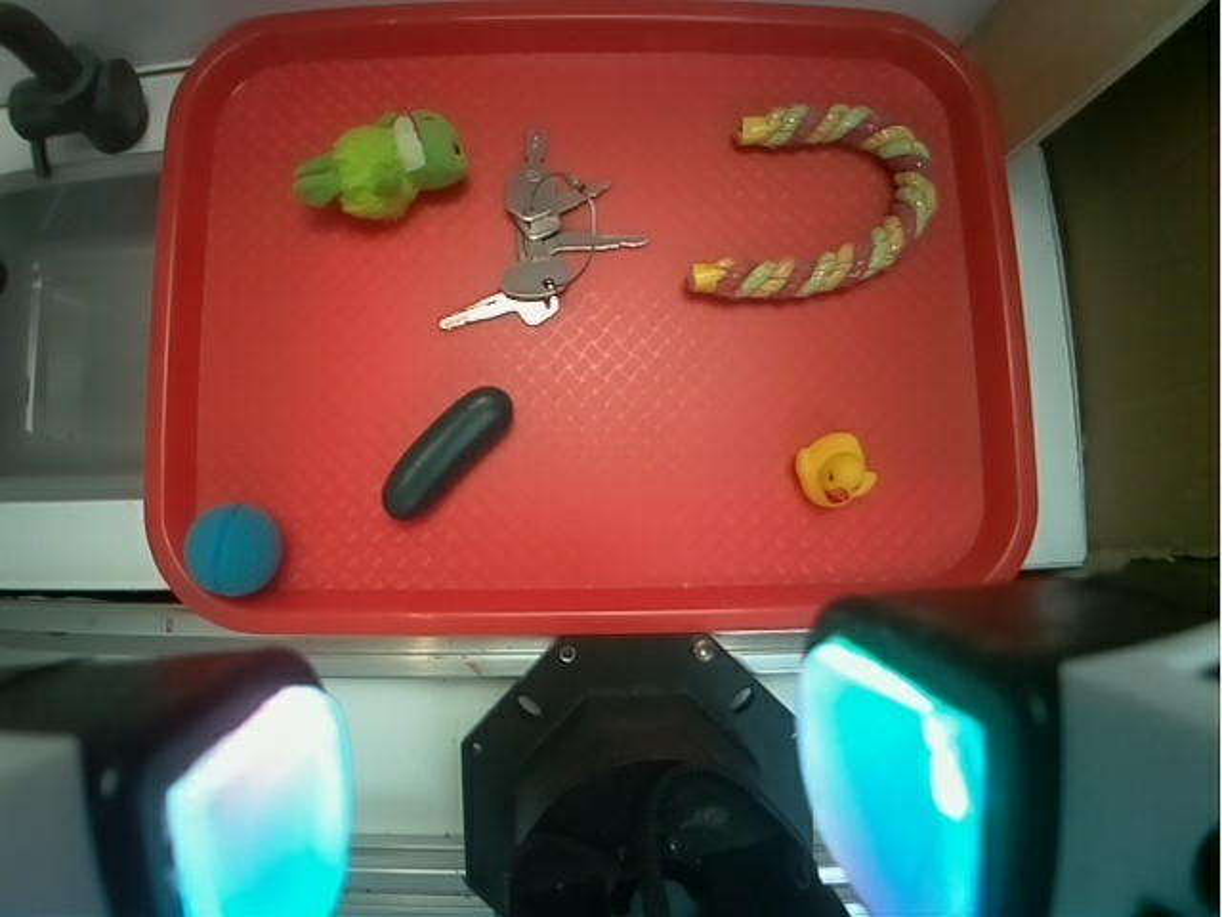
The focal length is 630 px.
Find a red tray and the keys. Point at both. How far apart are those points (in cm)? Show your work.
Red tray: pixel (573, 574), depth: about 29.3 cm
Keys: pixel (547, 249), depth: about 30.1 cm
Difference in the image plane: about 15.5 cm
Depth difference = 30.1 - 29.3 = 0.8 cm
Straight-line distance = sqrt(difference in the image plane^2 + depth difference^2) = sqrt(15.5^2 + 0.8^2) = 15.5 cm
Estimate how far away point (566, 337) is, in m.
0.300
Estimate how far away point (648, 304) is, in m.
0.303
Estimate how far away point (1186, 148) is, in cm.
23.2
